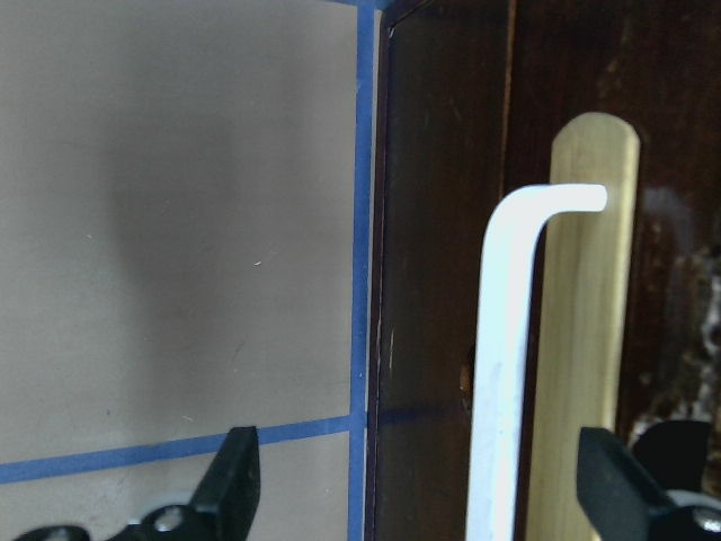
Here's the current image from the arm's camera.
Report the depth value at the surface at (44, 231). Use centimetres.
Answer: 24.9
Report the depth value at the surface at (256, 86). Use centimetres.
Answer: 27.3
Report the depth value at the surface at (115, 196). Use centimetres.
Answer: 25.8
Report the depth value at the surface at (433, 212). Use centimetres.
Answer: 23.9
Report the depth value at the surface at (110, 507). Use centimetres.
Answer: 27.6
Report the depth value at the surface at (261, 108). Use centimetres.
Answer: 27.5
